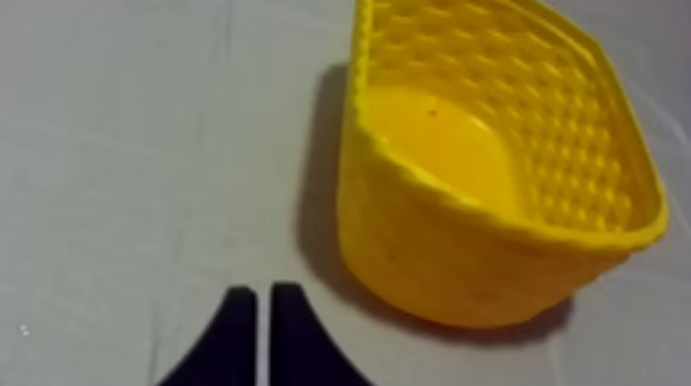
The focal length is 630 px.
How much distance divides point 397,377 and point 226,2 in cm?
30.4

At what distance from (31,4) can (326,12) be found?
230mm

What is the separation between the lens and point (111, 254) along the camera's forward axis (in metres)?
0.288

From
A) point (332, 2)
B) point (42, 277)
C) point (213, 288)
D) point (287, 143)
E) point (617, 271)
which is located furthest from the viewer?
point (332, 2)

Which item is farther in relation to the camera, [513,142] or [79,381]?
[513,142]

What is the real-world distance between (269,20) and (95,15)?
13.0 cm

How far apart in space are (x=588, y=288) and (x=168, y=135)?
0.283 metres

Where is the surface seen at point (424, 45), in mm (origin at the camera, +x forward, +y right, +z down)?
(429, 56, -103)

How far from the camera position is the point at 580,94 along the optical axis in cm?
40.2

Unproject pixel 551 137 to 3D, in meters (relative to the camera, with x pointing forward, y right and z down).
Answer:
(0.415, 0.143, -0.037)

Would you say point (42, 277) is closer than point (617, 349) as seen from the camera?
Yes

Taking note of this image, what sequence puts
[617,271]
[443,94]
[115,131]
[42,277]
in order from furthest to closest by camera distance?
[443,94] > [617,271] > [115,131] > [42,277]

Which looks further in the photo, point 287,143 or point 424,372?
point 287,143

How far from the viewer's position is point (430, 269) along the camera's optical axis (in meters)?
0.287

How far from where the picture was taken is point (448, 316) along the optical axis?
0.318 metres

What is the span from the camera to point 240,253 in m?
0.317

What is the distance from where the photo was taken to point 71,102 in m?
0.340

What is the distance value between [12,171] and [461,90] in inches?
12.21

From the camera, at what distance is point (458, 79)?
0.448 m

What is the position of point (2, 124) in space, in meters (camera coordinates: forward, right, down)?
(0.312, -0.192, -0.037)

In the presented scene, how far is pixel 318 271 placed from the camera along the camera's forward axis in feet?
1.071

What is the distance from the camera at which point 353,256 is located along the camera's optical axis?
0.317m

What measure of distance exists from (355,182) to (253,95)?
0.462 feet
